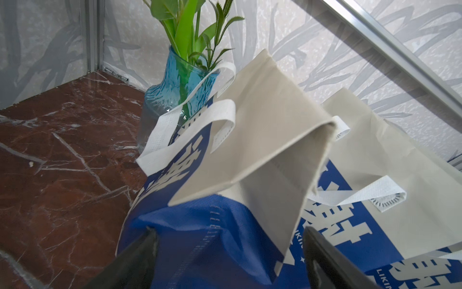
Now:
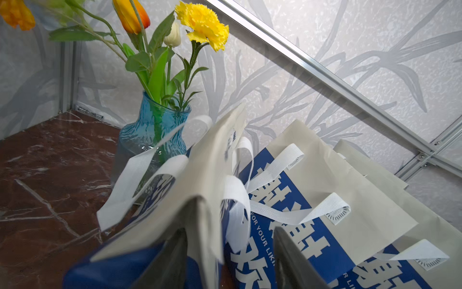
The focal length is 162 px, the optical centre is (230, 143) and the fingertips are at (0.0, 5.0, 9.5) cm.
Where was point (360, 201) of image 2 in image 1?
[421, 188]
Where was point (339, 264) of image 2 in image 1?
[382, 254]
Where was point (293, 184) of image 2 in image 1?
[330, 162]
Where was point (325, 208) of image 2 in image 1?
[374, 192]
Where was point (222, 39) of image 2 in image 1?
out of view
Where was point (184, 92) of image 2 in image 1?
[213, 49]
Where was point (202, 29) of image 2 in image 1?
out of view
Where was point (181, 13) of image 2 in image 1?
out of view
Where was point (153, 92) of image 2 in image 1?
[180, 47]
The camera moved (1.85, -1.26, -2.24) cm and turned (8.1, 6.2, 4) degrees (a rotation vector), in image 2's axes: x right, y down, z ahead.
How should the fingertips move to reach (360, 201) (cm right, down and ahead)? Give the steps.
Match in image 1: (421, 188)
Lens distortion: small
Without the rotation = (421, 188) rotated by (-8.1, -6.2, -4) degrees = (393, 195)
Disparity in x = 393 - 360 = 33 px
Pixels from centre = 393 - 230 = 163 px
Depth = (focal length · move right - pixels from centre · move ahead) / disparity = (162 · 1.85 - 163 · (-2.24)) / 33 = (299.7 - (-365.12)) / 33 = 664.82 / 33 = 20.1 cm
Right of the camera ≈ 16.2 cm
Down from the camera ≈ 6.7 cm
From the fingertips = (right, down, depth) - fingertips = (16.2, 6.7, 20.1) - (0.0, 5.0, 9.5) = (16.2, 1.7, 10.6) cm
If I closed now, would that point be between the fingertips? no
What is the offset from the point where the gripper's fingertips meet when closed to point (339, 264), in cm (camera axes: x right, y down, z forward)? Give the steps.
Match in image 1: (382, 254)
Lens distortion: small
Without the rotation = (382, 254) rotated by (-8.1, -6.2, -4) degrees = (373, 267)
Disparity in x = 373 - 339 = 34 px
Pixels from centre = 373 - 230 = 143 px
Depth = (focal length · move right - pixels from centre · move ahead) / disparity = (162 · 1.85 - 143 · (-2.24)) / 34 = (299.7 - (-320.32)) / 34 = 620.02 / 34 = 18.2 cm
Right of the camera ≈ 12.4 cm
Down from the camera ≈ 12.7 cm
From the fingertips = (right, down, depth) - fingertips = (12.4, 12.7, 18.2) - (0.0, 5.0, 9.5) = (12.4, 7.7, 8.7) cm
If I closed now, would that point be between the fingertips? no
